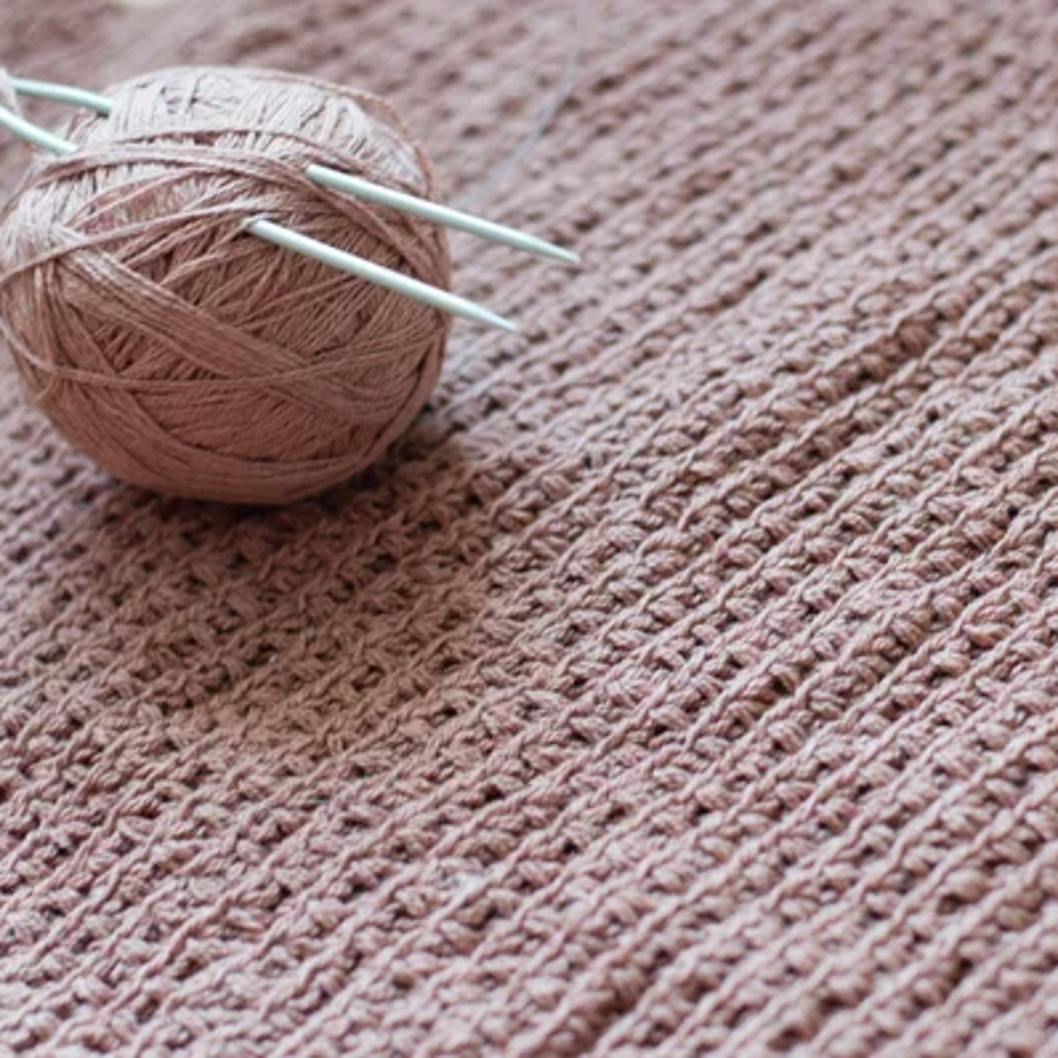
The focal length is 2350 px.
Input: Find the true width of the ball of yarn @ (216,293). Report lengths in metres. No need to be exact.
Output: 0.09 metres
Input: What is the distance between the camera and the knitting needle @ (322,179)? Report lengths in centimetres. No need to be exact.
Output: 45 centimetres
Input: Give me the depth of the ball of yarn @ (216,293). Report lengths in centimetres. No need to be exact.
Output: 44 centimetres
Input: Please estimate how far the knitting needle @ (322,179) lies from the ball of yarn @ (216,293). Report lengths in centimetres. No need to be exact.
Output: 3 centimetres
